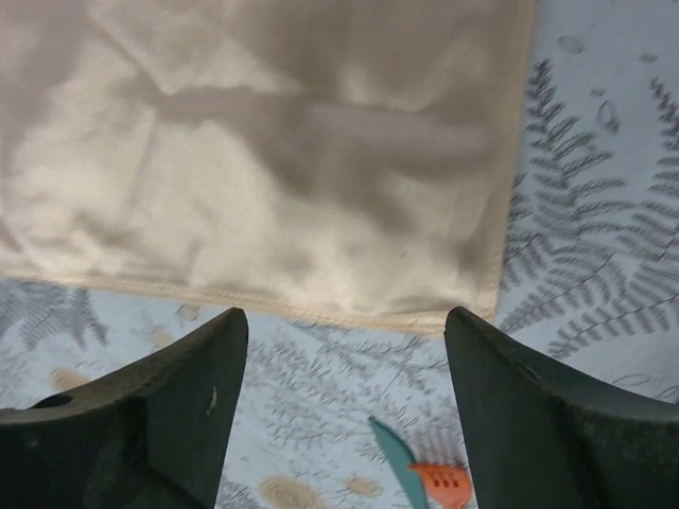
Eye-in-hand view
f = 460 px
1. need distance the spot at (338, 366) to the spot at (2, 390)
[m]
Approximately 0.257 meters
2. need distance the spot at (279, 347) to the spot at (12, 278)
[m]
Approximately 0.153 meters
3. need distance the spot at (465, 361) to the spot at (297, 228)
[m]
Approximately 0.082 meters
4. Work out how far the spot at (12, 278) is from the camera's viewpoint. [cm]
Approximately 24.4 centimeters
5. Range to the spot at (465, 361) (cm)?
Approximately 12.2 centimeters
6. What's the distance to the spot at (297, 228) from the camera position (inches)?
Approximately 6.9 inches
